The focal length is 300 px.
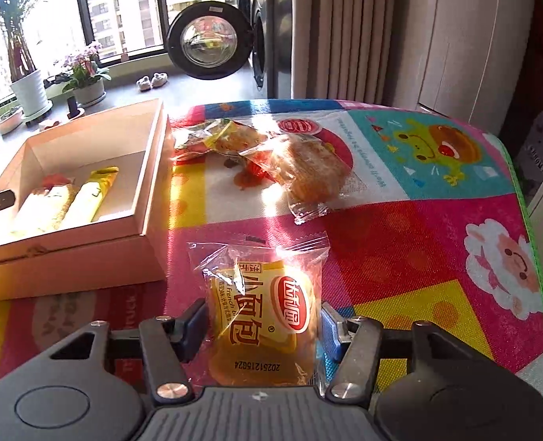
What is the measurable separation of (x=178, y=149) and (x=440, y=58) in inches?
24.28

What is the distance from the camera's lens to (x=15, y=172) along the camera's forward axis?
0.826 ft

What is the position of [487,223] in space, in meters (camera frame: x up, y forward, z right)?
(0.000, 0.259, 0.234)

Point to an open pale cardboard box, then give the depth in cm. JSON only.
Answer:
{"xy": [70, 260], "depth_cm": 17.4}

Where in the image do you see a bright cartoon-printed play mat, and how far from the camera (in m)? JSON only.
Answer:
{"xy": [395, 220], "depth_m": 0.257}

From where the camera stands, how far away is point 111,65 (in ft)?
6.73

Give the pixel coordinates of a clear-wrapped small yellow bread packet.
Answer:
(264,315)

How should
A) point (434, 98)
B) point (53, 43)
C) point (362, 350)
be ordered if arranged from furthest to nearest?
point (53, 43), point (434, 98), point (362, 350)

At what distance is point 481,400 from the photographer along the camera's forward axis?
0.141 ft

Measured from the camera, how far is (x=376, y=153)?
33.5 centimetres

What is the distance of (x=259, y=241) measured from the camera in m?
0.24

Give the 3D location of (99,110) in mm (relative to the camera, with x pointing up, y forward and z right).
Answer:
(816, 1789, -1235)

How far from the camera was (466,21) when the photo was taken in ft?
1.39

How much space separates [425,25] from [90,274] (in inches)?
31.07

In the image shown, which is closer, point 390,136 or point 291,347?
point 291,347

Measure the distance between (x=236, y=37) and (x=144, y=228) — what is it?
1674 millimetres

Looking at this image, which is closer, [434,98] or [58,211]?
[58,211]

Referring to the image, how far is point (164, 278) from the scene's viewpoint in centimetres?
21.1

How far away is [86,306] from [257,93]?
153.1cm

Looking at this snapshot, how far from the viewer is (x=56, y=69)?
1884 mm

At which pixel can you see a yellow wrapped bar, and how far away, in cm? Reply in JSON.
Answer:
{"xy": [96, 197], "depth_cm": 25.9}
